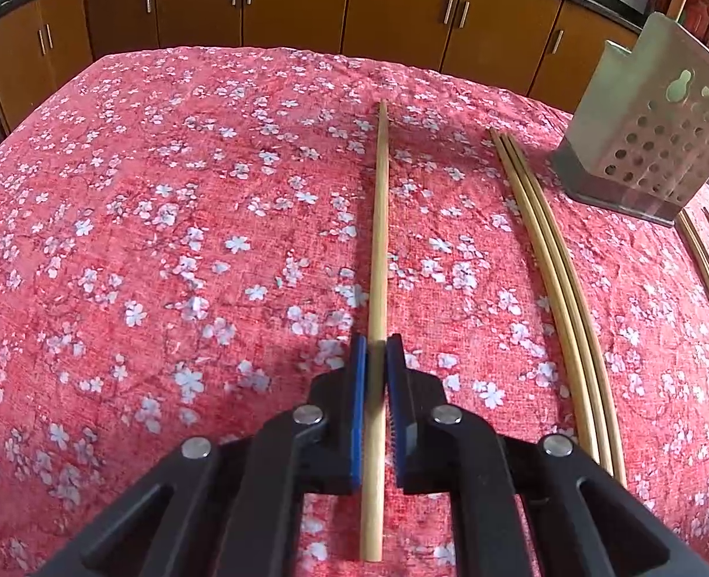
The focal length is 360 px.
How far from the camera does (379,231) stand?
163 millimetres

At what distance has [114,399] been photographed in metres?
0.11

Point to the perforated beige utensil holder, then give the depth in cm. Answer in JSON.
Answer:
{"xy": [661, 140], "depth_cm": 15.5}

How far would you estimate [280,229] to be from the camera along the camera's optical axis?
16.2 centimetres

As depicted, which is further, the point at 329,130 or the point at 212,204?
the point at 329,130

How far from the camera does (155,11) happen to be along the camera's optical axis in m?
0.92

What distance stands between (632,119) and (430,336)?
0.595 ft

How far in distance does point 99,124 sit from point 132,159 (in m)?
0.07

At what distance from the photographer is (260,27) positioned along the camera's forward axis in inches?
40.33

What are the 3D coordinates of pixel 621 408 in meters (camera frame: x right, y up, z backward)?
(0.123, -0.060, -0.126)

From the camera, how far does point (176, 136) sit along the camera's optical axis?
0.20 meters

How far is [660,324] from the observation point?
15.4 cm

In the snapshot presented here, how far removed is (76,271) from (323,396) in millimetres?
136

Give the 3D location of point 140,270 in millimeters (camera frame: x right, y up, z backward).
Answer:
(-96, 6, -140)

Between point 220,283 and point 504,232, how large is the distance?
0.473 feet

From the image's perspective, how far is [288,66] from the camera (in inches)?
10.46

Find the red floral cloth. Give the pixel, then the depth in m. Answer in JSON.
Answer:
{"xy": [141, 258], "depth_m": 0.143}

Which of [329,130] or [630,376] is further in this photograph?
[329,130]

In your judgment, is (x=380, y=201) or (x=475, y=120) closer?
(x=380, y=201)
